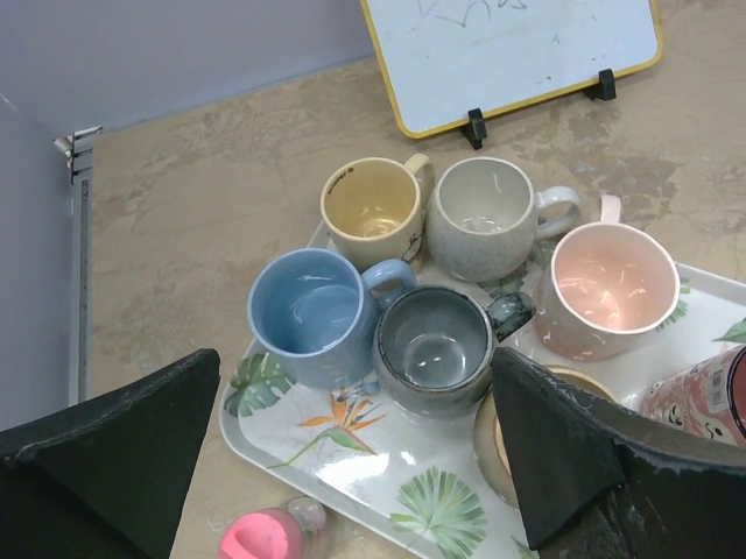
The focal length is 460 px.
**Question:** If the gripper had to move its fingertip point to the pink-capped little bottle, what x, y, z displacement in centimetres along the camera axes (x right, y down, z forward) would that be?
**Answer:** -4.2, 11.9, 11.4

